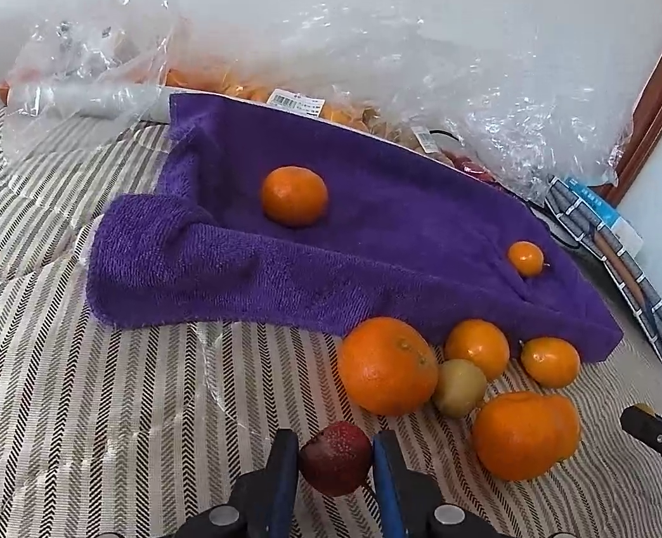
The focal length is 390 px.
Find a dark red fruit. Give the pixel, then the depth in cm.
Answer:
[336,459], 10.5 cm

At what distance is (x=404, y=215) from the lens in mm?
302

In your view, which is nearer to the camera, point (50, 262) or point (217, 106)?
point (50, 262)

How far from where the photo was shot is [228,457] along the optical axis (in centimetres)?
11.7

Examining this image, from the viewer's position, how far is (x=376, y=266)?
6.76 inches

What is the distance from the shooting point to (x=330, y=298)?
17.1 cm

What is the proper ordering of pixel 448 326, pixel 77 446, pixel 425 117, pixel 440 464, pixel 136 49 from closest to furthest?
pixel 77 446
pixel 440 464
pixel 448 326
pixel 136 49
pixel 425 117

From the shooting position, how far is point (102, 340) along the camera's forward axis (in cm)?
13.3

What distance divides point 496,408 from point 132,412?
0.143 metres

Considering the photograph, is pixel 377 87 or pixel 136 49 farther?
pixel 377 87

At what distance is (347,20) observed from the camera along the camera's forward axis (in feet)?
1.316

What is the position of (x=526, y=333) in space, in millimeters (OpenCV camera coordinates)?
(118, 35, 212)

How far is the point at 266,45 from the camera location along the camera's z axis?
39.9cm

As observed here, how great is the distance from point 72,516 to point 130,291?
0.085 m

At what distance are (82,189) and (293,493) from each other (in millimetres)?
217

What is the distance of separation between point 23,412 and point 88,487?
0.124ft

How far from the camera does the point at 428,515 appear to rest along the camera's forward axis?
69 mm

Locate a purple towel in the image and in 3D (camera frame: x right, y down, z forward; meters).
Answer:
(372, 232), at (0.028, -0.025, 0.264)

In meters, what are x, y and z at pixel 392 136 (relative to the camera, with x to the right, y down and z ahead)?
(0.068, -0.151, 0.417)
